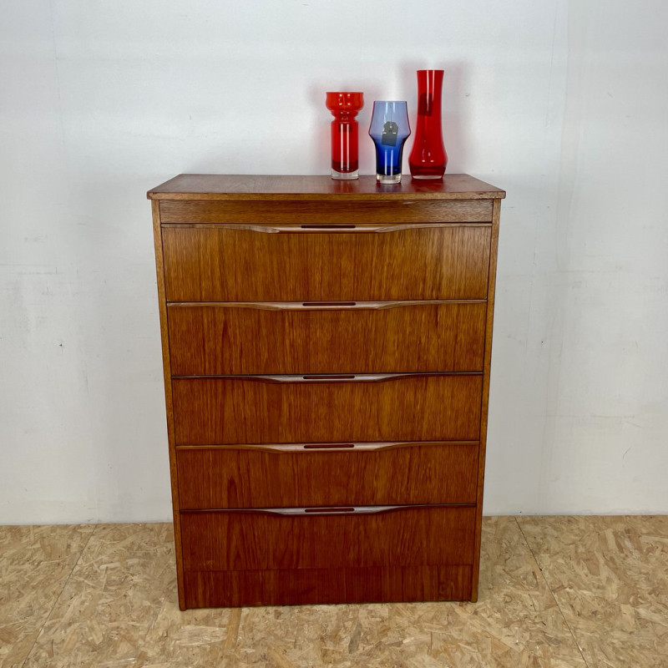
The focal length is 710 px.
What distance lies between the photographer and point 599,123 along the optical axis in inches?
88.9

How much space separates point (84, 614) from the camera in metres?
2.04

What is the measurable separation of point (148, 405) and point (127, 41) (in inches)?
45.9

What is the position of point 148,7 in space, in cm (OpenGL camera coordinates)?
(-55, 97, -212)

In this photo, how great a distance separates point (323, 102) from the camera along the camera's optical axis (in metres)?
2.21

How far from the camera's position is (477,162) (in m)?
2.28

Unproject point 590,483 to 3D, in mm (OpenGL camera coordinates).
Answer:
(926, -537, -2570)

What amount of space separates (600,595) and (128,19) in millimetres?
2224

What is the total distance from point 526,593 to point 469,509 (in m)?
0.35

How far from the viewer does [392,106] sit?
2000mm

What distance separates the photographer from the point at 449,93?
2.22m

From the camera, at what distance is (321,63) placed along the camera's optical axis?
218cm

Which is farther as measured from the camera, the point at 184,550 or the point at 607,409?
the point at 607,409

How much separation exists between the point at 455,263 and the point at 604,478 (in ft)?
3.94

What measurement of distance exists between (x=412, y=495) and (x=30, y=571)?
1.23 meters

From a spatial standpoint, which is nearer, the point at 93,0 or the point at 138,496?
the point at 93,0

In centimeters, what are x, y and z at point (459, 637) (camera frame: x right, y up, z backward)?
(35, -83, -196)

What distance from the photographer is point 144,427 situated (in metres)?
2.46

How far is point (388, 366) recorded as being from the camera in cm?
192

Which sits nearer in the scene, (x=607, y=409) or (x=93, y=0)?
(x=93, y=0)

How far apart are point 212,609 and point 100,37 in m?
1.73
